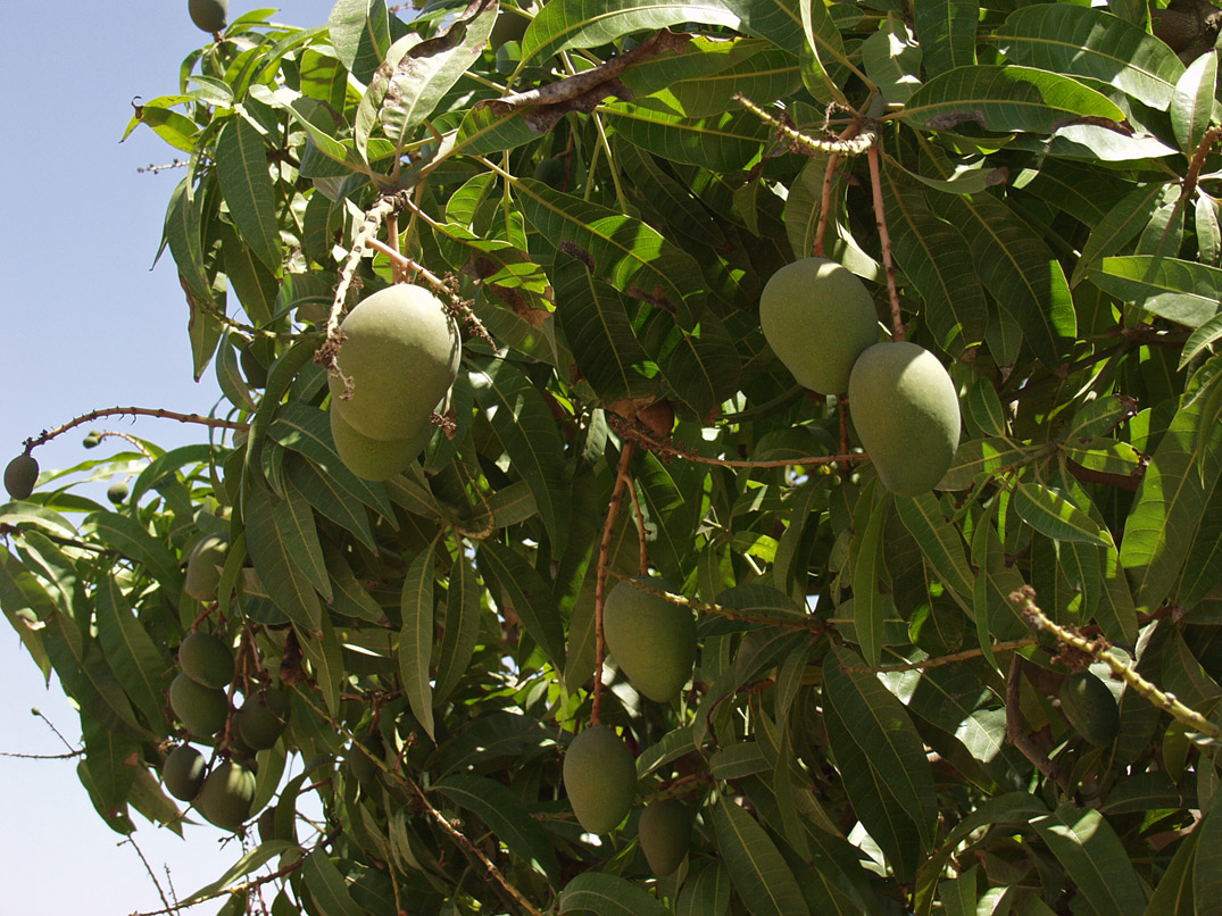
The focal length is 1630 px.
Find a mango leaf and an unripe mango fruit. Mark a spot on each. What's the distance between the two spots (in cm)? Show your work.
Mango leaf: pixel (1004, 100), depth ≈ 110.8 cm
Unripe mango fruit: pixel (395, 361), depth ≈ 99.5 cm
Offset in the image plane ≈ 43.8 cm
Depth offset = 110.8 - 99.5 = 11.3 cm
Distance = √(offset in the image plane² + depth offset²) = √(43.8² + 11.3²) = 45.2 cm
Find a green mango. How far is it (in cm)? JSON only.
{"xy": [905, 415], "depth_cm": 97.1}
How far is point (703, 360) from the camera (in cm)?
134.6
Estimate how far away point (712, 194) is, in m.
1.50
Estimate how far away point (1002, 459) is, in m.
1.21
